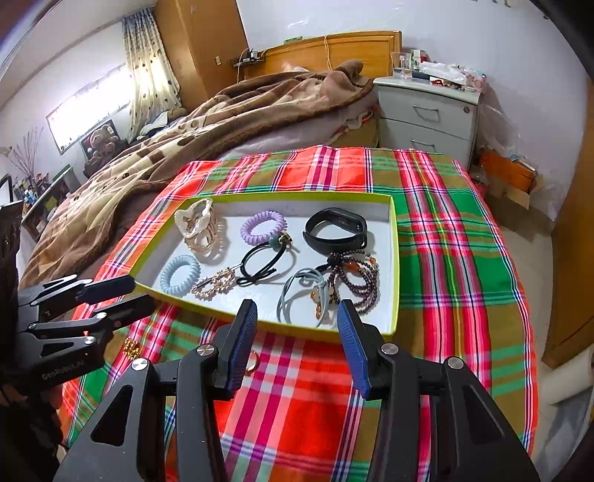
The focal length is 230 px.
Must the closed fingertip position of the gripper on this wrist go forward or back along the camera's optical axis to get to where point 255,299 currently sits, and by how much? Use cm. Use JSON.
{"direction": "forward", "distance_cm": 7.4}

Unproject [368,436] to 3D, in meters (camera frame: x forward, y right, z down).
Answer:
(0.111, 0.050, 0.128)

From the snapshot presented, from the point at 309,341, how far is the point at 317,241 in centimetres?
9.4

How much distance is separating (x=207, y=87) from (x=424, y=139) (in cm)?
178.0

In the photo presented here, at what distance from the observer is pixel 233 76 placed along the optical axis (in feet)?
5.107

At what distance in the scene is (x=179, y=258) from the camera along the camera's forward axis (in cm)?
25.2

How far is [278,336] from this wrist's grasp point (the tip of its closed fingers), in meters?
0.062

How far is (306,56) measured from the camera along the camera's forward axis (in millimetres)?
1129

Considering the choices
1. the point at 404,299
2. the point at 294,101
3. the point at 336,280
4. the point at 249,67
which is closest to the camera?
the point at 404,299

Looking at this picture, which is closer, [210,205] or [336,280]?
[336,280]

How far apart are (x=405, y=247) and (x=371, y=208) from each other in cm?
5.6

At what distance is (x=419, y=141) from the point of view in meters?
0.703

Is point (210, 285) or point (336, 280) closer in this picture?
point (336, 280)

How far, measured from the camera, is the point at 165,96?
5.838 ft

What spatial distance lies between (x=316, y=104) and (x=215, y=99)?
857mm

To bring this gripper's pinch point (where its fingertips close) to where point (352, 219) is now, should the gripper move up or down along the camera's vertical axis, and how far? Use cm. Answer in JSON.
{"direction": "up", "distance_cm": 6.7}

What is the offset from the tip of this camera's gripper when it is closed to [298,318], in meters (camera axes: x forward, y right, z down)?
(0.054, 0.001, 0.021)

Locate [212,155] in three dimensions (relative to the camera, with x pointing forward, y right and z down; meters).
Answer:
(0.547, -0.223, -0.249)

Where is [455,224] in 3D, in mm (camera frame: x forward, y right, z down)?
(213, 183, -28)

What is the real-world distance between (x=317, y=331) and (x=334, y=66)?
149.3cm

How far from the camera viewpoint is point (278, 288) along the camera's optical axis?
0.207m

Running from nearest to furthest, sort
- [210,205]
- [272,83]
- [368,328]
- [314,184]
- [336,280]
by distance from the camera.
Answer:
[368,328] < [336,280] < [210,205] < [314,184] < [272,83]

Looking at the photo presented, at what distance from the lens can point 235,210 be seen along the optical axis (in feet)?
0.964

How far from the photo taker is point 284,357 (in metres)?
0.165

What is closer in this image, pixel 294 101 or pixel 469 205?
pixel 469 205

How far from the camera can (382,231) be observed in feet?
0.759

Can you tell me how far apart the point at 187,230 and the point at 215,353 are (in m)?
0.209
